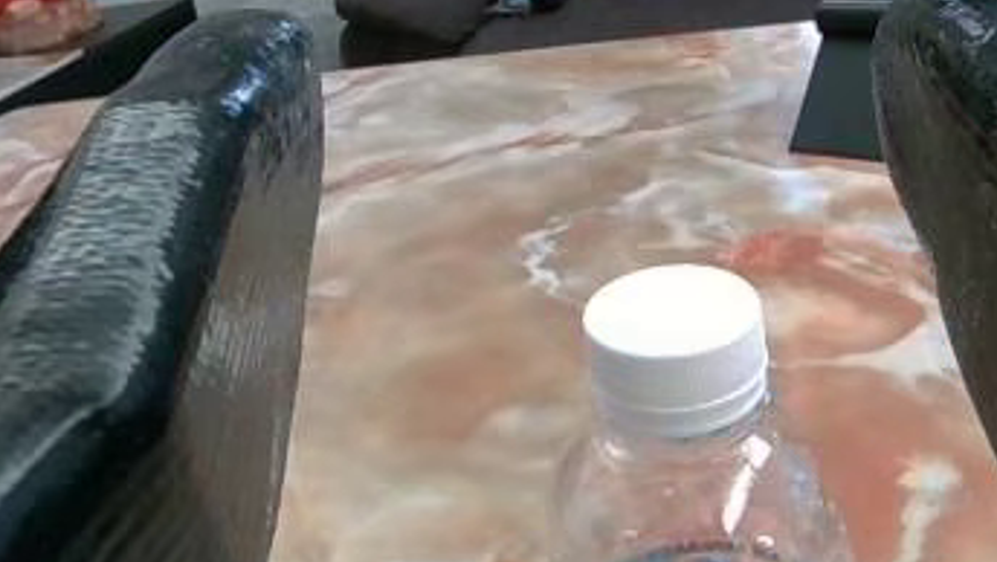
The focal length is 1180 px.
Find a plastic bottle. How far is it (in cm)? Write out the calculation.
Location: (702, 551)
Endpoints: (557, 522), (826, 505)
Size in pixels = sqrt((826 - 557)**2 + (522 - 505)**2) = 270 px
Physical size ~ 4.9 cm
Distance = focal length * physical size / size in pixels = 1180 * 4.9 / 270 = 21.4 cm
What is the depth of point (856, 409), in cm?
38.4
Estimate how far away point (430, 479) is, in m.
0.390
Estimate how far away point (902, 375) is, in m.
0.398
